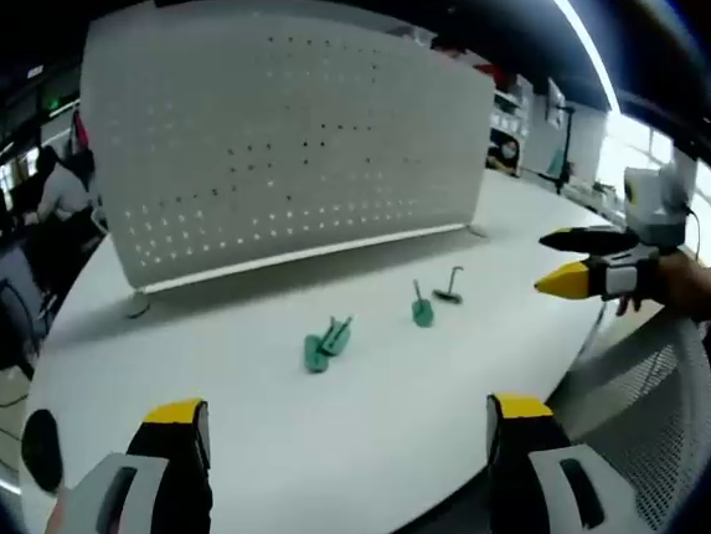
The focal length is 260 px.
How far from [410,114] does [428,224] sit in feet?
0.750

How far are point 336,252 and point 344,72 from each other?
29.0cm

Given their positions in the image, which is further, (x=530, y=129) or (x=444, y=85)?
(x=530, y=129)

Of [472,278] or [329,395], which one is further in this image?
[472,278]

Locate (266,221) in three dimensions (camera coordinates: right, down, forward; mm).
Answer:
(-129, -66, 363)

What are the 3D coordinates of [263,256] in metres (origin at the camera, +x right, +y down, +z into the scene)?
(-0.140, -0.017, 0.387)

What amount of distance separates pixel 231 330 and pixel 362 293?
0.175 m

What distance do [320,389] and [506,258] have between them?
44.2 centimetres

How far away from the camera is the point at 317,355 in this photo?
0.248 m

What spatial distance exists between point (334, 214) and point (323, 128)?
13.7 cm

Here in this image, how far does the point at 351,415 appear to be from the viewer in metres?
0.201

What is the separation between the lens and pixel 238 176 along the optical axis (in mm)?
311

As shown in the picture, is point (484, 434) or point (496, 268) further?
point (496, 268)

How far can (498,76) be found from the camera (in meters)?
2.764

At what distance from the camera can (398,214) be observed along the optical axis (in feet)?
1.570

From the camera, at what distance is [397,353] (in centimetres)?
26.6

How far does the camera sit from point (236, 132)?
27.9cm

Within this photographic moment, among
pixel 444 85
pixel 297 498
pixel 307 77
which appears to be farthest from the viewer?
pixel 444 85

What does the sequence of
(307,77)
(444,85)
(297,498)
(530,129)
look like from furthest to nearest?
(530,129) → (444,85) → (307,77) → (297,498)

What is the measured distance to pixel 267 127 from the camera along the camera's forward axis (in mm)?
296

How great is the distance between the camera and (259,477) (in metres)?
0.142

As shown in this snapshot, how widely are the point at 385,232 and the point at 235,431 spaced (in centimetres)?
40.1

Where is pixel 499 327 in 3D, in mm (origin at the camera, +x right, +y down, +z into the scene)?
(190, 77, 304)
